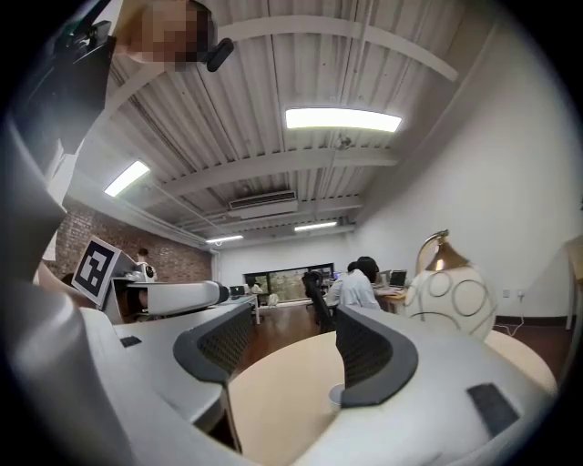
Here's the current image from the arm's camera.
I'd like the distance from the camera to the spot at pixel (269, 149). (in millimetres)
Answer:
1902 millimetres
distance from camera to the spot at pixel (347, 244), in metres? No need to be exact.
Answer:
4.99 metres
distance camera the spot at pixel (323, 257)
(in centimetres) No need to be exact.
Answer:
492 centimetres
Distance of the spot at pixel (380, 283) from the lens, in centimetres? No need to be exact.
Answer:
179 centimetres
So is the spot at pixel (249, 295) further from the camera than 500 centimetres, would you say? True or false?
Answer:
false
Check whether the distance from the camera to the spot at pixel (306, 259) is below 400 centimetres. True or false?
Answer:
false
